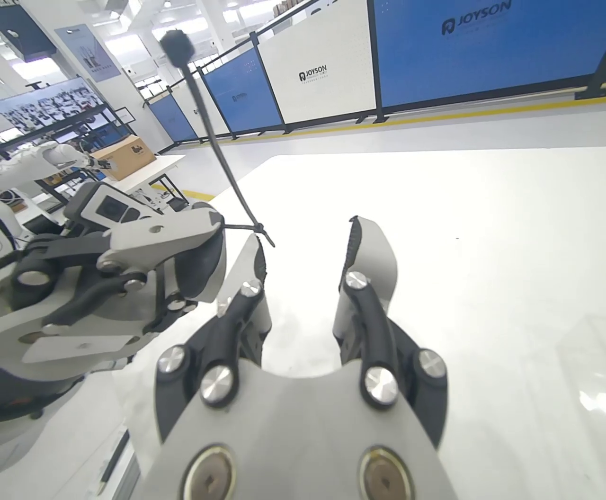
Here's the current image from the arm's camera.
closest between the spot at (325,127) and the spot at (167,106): The spot at (325,127)
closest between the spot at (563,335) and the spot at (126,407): The spot at (563,335)
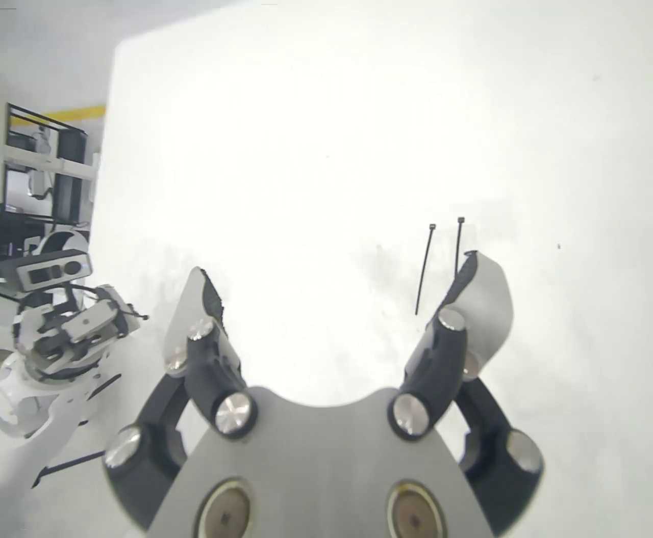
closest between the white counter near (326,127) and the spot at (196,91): The white counter near (326,127)
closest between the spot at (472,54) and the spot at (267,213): The spot at (472,54)
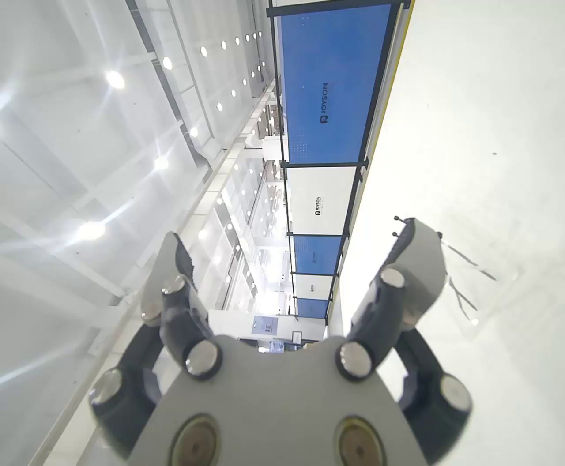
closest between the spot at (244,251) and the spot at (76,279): The spot at (76,279)
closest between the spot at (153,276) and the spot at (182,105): The spot at (153,276)
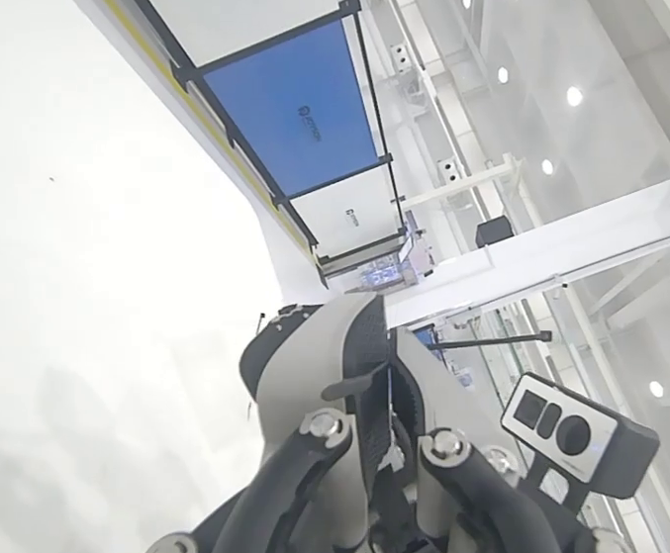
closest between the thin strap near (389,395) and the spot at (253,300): The thin strap near (389,395)
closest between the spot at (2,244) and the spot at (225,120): The spot at (2,244)
